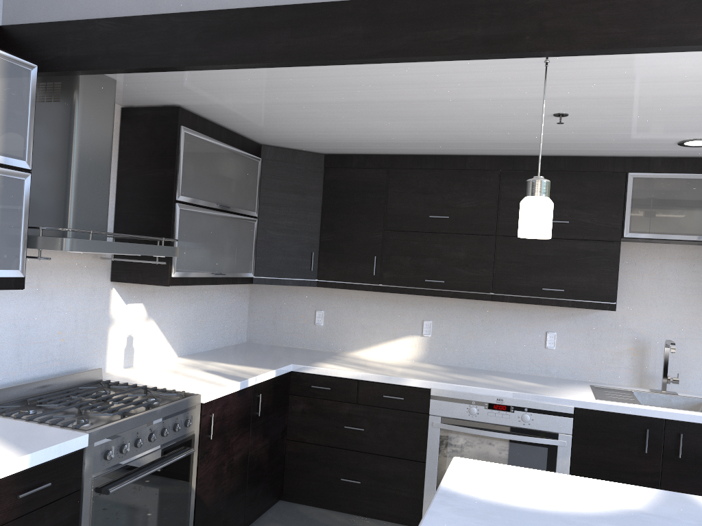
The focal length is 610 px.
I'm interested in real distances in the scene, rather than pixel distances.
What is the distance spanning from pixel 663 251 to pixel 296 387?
8.04 feet

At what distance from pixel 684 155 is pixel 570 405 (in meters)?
1.56

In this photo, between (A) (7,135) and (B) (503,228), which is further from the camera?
(B) (503,228)

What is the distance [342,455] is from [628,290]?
208 cm

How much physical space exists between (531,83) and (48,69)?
1.86 meters

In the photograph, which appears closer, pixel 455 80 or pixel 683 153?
pixel 455 80

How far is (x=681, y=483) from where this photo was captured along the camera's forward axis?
3.16 meters

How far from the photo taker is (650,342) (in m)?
3.82

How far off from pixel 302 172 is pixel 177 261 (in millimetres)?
1269

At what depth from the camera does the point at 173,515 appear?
2.68 metres

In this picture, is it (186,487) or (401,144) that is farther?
(401,144)

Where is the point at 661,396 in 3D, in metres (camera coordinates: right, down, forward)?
(1.86, 0.75, 3.64)

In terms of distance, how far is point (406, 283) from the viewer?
13.0 ft

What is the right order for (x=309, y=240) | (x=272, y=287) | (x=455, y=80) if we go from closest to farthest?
(x=455, y=80) < (x=309, y=240) < (x=272, y=287)

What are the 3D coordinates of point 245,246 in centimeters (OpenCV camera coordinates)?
(-66, -16, 380)

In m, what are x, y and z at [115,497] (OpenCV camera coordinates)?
(-0.89, 0.85, 2.30)

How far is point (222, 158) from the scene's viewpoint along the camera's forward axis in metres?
3.47

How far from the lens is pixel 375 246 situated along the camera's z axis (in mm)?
4024

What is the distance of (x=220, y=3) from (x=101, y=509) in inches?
73.8

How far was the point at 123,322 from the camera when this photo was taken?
3293 mm

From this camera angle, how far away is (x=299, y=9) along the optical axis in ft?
6.61

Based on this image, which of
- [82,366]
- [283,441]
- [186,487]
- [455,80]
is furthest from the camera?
[283,441]

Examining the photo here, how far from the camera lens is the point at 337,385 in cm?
374
